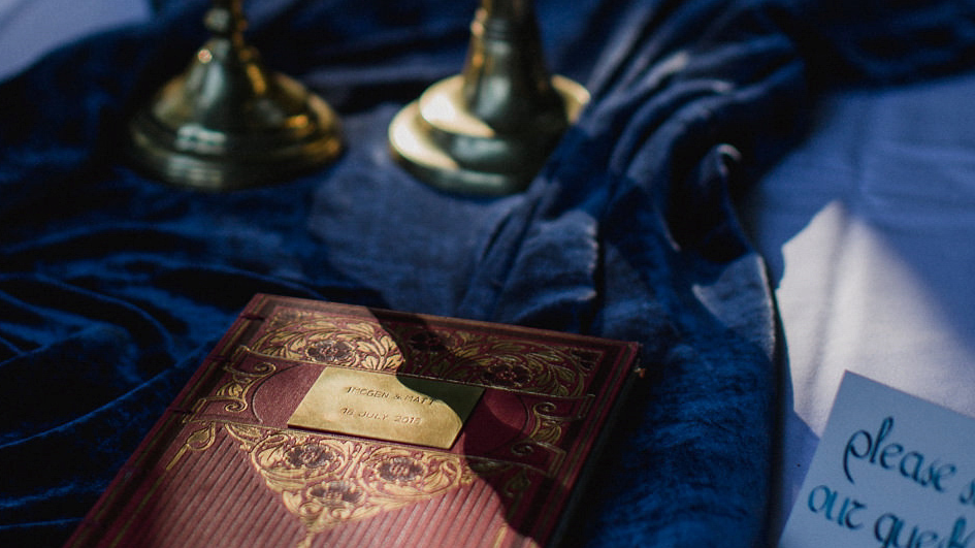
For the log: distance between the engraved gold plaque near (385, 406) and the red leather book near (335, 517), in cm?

The estimated distance from the red leather book near (335, 517) to the engraved gold plaque near (385, 406) is 6.8 cm.

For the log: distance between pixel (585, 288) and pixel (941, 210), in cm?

The estimated distance from pixel (941, 210) to pixel (585, 288) is 19.0 cm.

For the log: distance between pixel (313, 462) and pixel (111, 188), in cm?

The estimated distance from pixel (111, 188) to pixel (313, 462) is 28.6 cm.

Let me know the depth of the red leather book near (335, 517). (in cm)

Looking through the camera, the red leather book near (335, 517) is about 94.9 cm away.

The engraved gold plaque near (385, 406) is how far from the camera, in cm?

The engraved gold plaque near (385, 406) sits 100.8 cm from the camera.

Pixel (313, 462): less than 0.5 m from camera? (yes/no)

No

